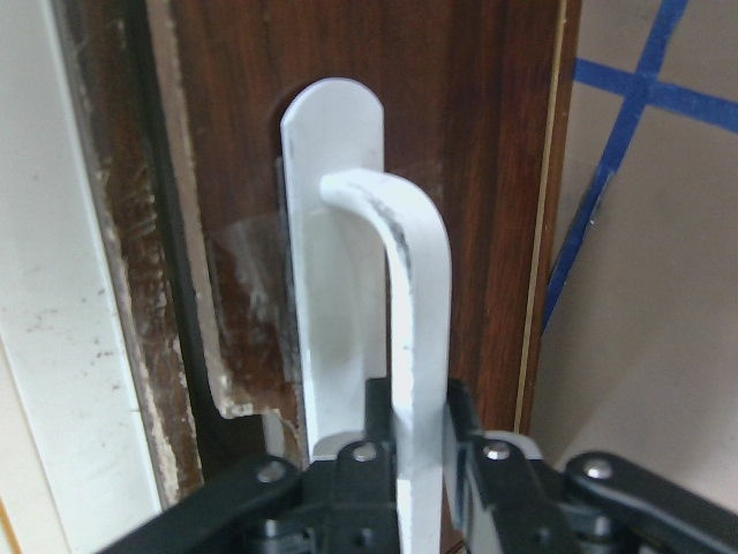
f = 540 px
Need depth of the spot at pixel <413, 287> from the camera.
The range from the camera to the spot at pixel <413, 287> is 12.0 cm.
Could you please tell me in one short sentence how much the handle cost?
I can't tell the handle's price from this photo.
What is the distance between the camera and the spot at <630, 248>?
The depth of the spot at <630, 248> is 24.8 cm.
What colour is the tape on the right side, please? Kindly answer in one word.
Blue
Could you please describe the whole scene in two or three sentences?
A black gripper reaches in from the bottom of the view, with its fingers on either side of a pale handle mounted on a dark wood-look panel. To the left is a worn, chipped frame edge beside a pale surface. To the right, crossing strips of tape lie on a plain, light-toned surface.
